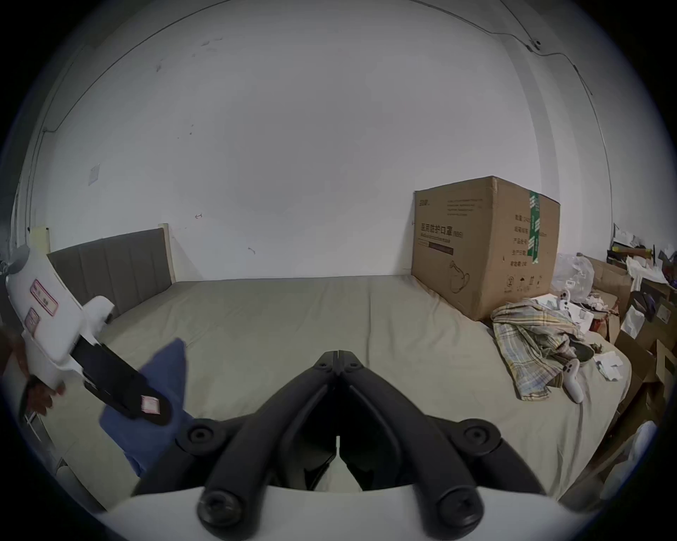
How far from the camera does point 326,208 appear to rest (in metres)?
1.02

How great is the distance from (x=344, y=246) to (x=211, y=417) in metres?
0.96

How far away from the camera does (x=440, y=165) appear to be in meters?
0.99

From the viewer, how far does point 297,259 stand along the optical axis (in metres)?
1.08

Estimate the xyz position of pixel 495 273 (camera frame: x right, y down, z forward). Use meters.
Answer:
(0.535, 0.009, 0.545)

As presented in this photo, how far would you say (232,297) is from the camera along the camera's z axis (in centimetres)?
80.8

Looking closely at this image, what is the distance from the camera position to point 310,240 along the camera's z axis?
106.0 centimetres

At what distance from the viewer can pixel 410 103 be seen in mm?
869

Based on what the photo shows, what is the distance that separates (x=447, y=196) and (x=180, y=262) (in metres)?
1.52

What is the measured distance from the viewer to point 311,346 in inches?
19.41

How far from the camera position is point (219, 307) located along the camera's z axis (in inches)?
27.47

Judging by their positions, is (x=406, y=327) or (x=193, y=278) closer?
(x=406, y=327)

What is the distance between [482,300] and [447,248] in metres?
0.28

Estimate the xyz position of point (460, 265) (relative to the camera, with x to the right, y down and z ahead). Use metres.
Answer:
(0.474, -0.021, 0.685)

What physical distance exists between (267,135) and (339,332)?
1.04 m

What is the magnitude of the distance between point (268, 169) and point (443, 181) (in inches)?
39.28

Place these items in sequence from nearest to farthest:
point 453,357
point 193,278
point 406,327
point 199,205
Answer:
point 453,357, point 406,327, point 199,205, point 193,278

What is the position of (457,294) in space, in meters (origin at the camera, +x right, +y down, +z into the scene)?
(0.472, 0.096, 0.704)

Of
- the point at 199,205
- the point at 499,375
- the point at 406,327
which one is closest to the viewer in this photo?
the point at 499,375

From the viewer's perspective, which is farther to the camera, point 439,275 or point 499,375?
point 439,275

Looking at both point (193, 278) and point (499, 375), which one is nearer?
point (499, 375)

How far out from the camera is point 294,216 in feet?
3.35

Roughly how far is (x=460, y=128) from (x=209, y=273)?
1817mm
